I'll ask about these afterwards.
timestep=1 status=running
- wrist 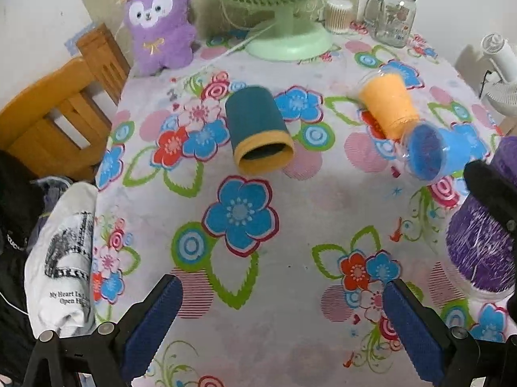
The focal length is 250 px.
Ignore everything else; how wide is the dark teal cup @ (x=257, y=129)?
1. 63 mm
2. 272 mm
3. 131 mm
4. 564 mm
1.

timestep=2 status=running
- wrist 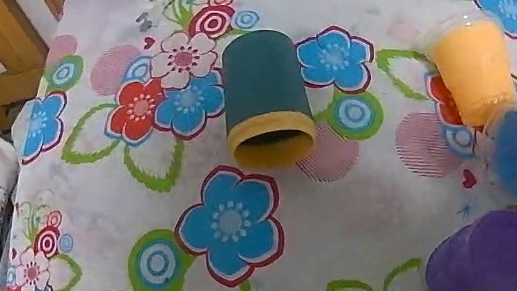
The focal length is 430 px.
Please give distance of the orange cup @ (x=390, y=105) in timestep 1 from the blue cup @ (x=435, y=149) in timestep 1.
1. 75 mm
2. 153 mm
1.

